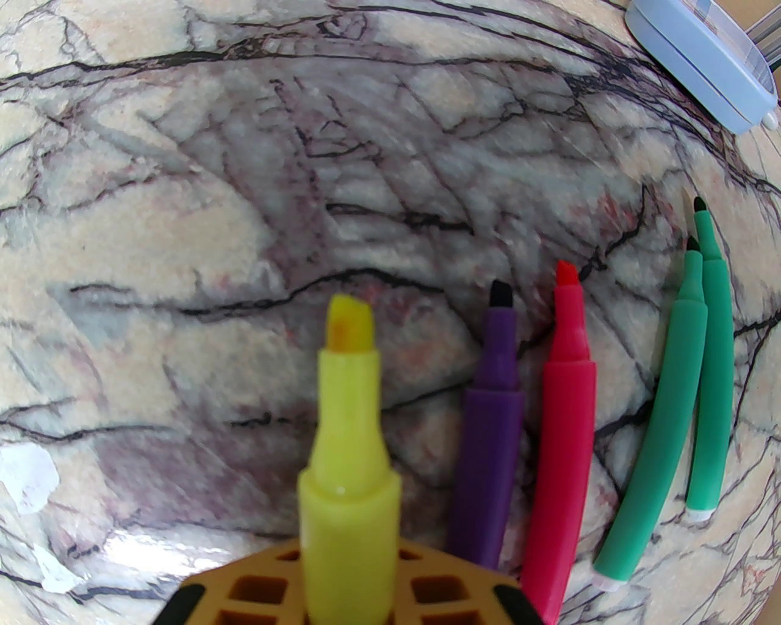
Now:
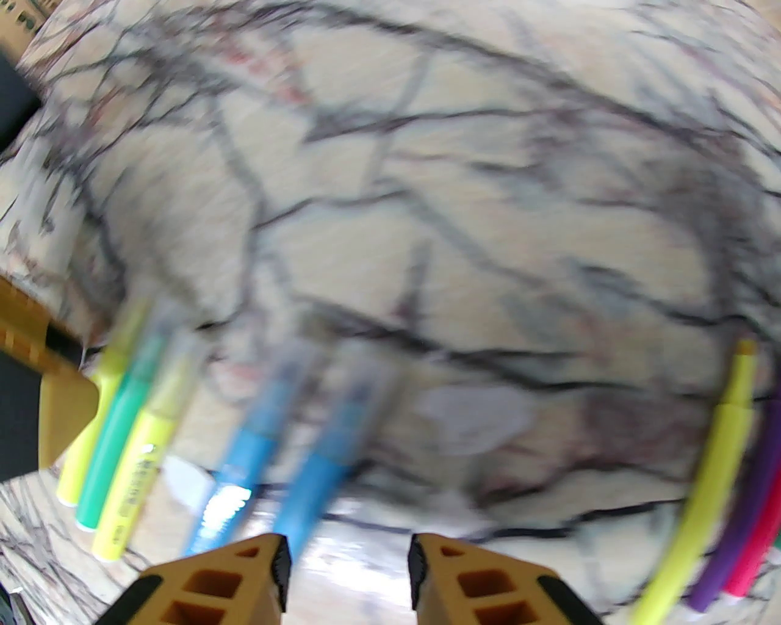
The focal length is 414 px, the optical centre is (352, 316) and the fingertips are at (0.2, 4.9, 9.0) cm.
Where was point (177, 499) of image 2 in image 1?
out of view
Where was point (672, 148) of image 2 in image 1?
[206, 77]
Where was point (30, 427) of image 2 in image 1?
out of view
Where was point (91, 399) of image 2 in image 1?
out of view
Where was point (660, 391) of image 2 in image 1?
[193, 424]
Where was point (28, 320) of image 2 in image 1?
out of view
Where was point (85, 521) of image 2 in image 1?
out of view
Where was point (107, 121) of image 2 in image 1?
out of view
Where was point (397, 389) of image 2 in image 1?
out of view
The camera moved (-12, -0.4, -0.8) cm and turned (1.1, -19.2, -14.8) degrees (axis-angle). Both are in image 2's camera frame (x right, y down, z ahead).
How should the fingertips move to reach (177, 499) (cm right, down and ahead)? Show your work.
Match in image 1: out of view, so can't triangulate
Estimated depth ≈ 14.9 cm
Right of the camera ≈ -7.4 cm
Down from the camera ≈ 7.7 cm
Offset = (right, down, depth) - fingertips = (-7.4, 7.7, 14.9) - (0.2, 4.9, 9.0) = (-7.6, 2.8, 5.9) cm
Between the fingers? no
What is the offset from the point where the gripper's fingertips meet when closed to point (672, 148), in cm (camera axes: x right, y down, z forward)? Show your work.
Match in image 1: (206, 77)
Lens distortion: too large to triangulate
Estimated depth ≈ 11.5 cm
Right of the camera ≈ 13.2 cm
Down from the camera ≈ -6.9 cm
Offset = (right, down, depth) - fingertips = (13.2, -6.9, 11.5) - (0.2, 4.9, 9.0) = (13.0, -11.8, 2.5) cm
Between the fingers? no
